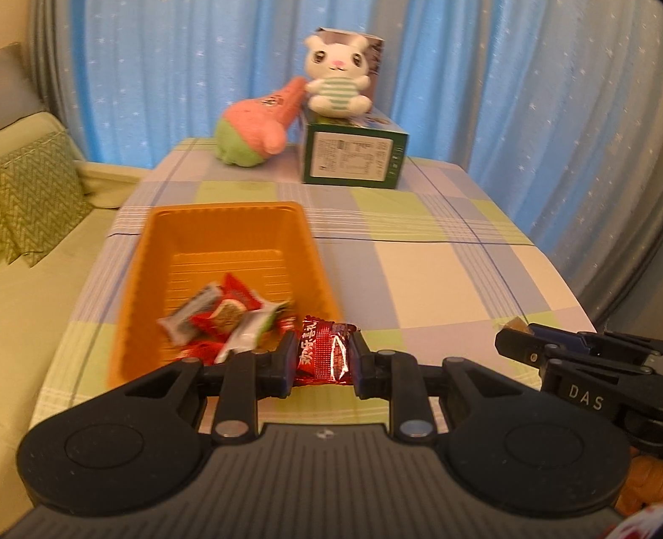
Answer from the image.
Operator: Is pixel 338,278 nearer than 20 centimetres to the camera or not?
A. No B. Yes
Robot: A
Operator: From the camera, how far is pixel 371,32?
A. 65.7 centimetres B. 92.1 centimetres
Robot: A
Operator: Could you work out the distance between pixel 572,174 and pixel 399,244?
A. 285.0 centimetres B. 515.8 centimetres C. 157.5 centimetres D. 87.0 centimetres
Robot: D
Operator: Please verify whether the lens is less than 40 centimetres from pixel 368,222.
A. Yes B. No
Robot: B
Operator: What distance is pixel 311,372 from the camera at?
A. 4.6 centimetres B. 7.9 centimetres C. 13.7 centimetres
Robot: C
Operator: Report the depth value at pixel 572,174.
A. 84.3 centimetres B. 48.7 centimetres
Robot: A
Operator: How far away does pixel 399,244 sit from the point where this was shot?
A. 50.9 centimetres B. 75.7 centimetres C. 34.3 centimetres D. 23.1 centimetres
Robot: A
